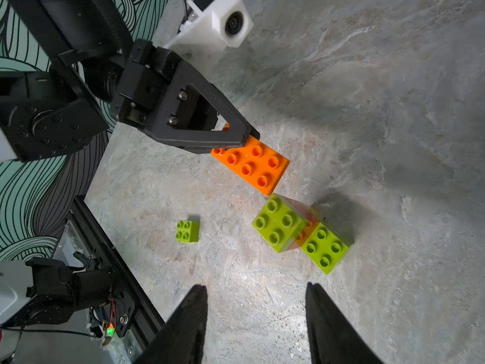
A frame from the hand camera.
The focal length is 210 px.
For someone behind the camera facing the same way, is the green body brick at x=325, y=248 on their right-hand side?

yes

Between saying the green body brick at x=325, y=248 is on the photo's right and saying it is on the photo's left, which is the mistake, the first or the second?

the second

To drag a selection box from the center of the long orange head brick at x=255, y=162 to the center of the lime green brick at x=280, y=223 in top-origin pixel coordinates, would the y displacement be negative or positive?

positive

